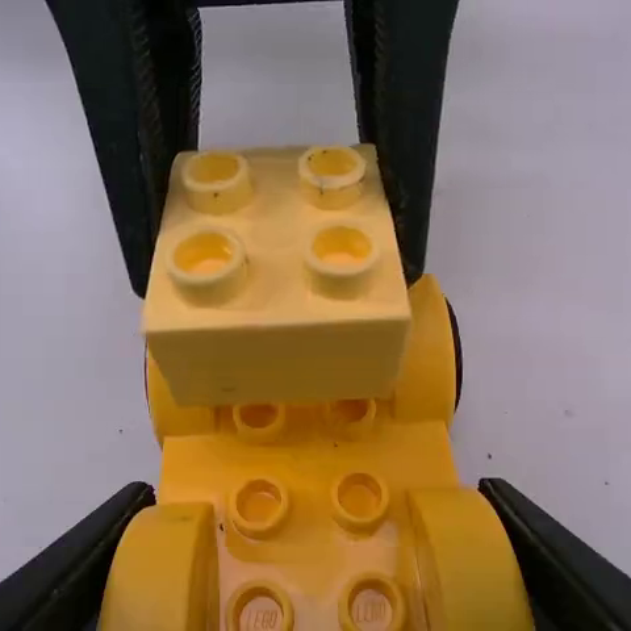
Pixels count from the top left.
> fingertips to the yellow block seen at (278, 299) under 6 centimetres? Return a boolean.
true
